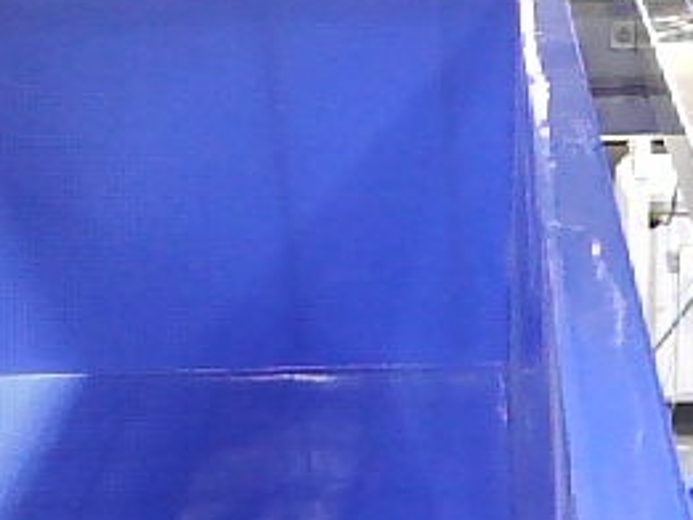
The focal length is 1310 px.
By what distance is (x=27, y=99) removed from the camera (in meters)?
0.525

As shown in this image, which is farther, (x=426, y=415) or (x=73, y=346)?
(x=73, y=346)

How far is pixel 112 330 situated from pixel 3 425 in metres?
0.057

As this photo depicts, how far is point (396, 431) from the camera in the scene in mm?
518

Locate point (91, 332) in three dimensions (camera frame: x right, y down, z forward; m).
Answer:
(-0.105, 0.031, 0.566)

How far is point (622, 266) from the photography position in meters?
0.269

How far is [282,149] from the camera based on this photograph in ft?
1.718

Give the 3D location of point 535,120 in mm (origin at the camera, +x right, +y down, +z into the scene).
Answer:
(51, -38, 354)

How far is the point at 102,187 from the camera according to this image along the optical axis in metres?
0.538

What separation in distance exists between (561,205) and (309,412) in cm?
25.7

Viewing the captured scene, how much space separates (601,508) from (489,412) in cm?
33.1

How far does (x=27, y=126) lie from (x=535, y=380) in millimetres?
281

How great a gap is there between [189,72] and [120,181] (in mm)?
54

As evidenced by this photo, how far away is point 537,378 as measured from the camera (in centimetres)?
29.9

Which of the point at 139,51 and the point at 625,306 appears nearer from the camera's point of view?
the point at 625,306

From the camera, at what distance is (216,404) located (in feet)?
1.796

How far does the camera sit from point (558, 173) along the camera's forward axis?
0.316 m

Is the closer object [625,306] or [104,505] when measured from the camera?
[625,306]

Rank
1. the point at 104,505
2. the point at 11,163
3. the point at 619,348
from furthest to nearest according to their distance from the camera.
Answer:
the point at 11,163
the point at 104,505
the point at 619,348

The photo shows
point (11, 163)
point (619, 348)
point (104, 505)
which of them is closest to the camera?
point (619, 348)

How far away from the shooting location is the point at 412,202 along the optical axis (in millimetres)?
528

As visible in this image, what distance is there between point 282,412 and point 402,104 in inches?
5.24

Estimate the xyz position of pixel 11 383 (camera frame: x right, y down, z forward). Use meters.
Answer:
(-0.138, 0.053, 0.574)
